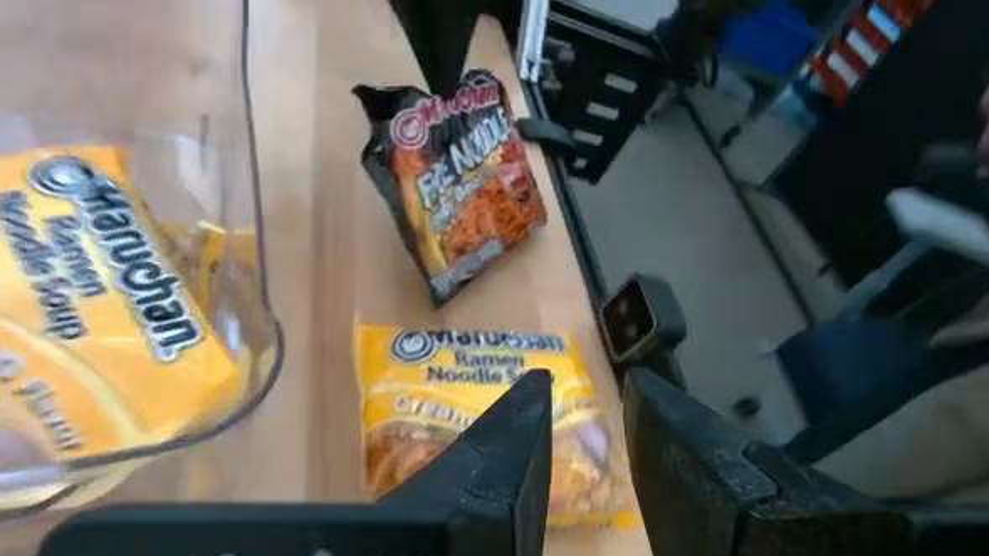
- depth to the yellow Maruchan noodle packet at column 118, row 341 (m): 0.17
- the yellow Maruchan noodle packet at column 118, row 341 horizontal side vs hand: left
